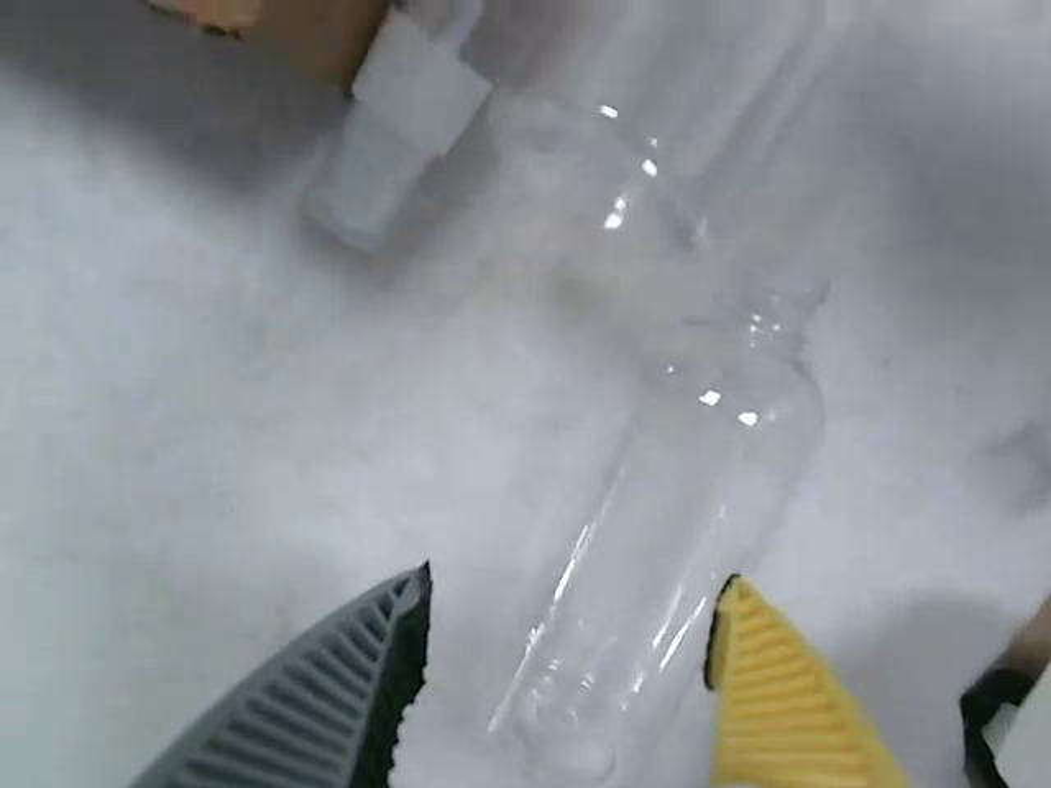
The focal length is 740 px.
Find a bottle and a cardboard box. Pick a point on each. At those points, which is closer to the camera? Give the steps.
Bottle: pixel (725, 427), depth ≈ 16.8 cm
Cardboard box: pixel (325, 36), depth ≈ 13.7 cm
Comparison: 13.7 < 16.8
Closer: cardboard box
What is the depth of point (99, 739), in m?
0.231
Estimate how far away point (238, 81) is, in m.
0.154
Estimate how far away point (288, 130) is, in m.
0.156
